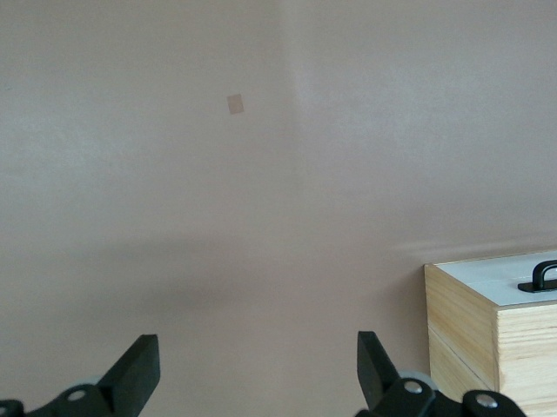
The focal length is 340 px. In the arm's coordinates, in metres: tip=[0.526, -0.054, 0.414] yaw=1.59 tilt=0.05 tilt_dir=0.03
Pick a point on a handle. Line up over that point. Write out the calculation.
Handle: at (543, 275)
Spot straight below the gripper: (275, 214)
Offset right in the image ≈ 0.349 m
Offset up in the image ≈ -0.062 m
Image right, in the arm's axes = (cos(yaw), sin(yaw)) = (cos(1.59), sin(1.59)) = (-0.019, 1.000)
Image up, in the arm's axes = (-sin(yaw), cos(yaw)) = (-1.000, -0.019)
Move = offset right * image right + offset up * image up = 0.349 * (-0.019, 1.000) + (-0.062) * (-1.000, -0.019) = (0.055, 0.350) m
Target = tip + move = (0.526, -0.054) + (0.055, 0.350) = (0.581, 0.296) m
Distance to move = sqrt(0.055^2 + 0.350^2) = 0.354 m
Lined up before the move (within 0.02 m)? 0.354 >= 0.02, so no
